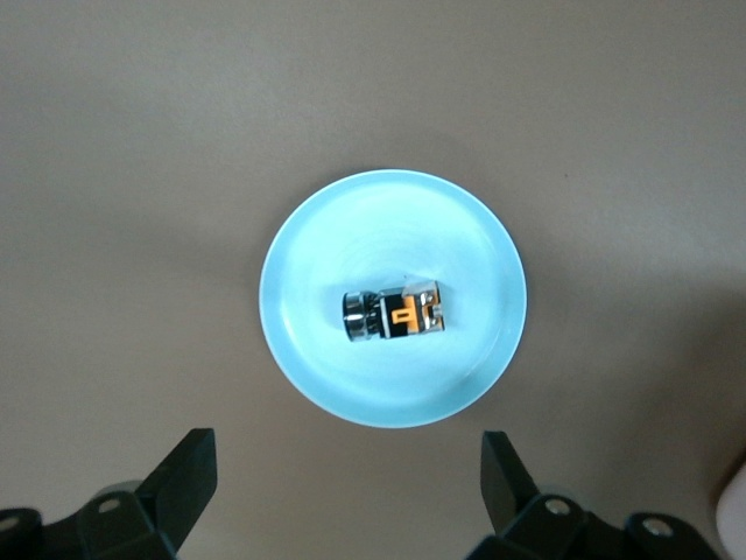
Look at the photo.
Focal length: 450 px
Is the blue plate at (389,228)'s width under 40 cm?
Yes.
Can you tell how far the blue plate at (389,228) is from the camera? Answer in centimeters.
31.9
